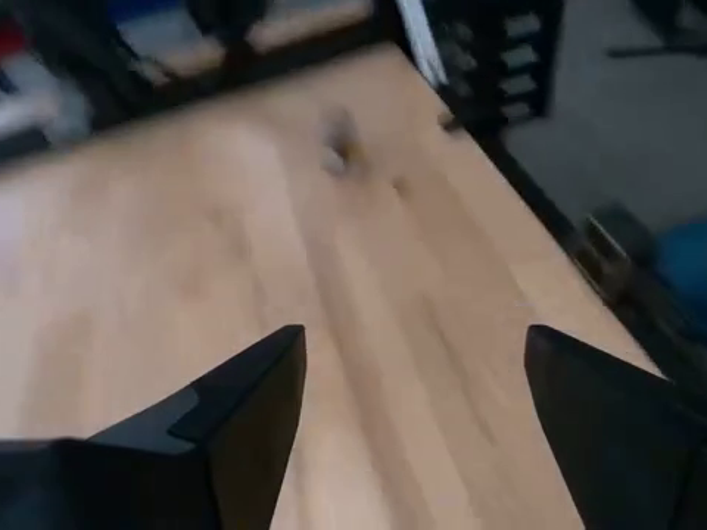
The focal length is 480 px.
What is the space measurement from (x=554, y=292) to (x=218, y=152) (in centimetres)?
37.9

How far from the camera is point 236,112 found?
0.581 m

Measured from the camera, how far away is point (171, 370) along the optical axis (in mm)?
355

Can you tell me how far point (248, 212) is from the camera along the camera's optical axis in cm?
45.5

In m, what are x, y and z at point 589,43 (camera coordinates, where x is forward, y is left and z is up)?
(2.012, -1.018, 0.955)

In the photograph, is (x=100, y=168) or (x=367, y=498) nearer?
(x=367, y=498)

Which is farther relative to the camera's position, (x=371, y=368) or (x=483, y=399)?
(x=371, y=368)

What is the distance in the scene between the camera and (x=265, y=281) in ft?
1.294

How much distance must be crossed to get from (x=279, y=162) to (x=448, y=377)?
0.967 feet

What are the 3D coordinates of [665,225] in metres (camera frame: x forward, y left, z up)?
(1.324, -0.891, 0.112)

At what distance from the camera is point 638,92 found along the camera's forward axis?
1.741m

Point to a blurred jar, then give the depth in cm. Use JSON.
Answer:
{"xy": [336, 143], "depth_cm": 44.1}

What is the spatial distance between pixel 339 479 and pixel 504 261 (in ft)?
0.643

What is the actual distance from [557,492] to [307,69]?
21.44 inches

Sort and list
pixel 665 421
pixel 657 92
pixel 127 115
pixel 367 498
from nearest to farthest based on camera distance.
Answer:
1. pixel 665 421
2. pixel 367 498
3. pixel 127 115
4. pixel 657 92

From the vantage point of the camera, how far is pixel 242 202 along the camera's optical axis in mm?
467

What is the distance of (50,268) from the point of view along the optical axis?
457mm

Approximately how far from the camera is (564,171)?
153.7 centimetres
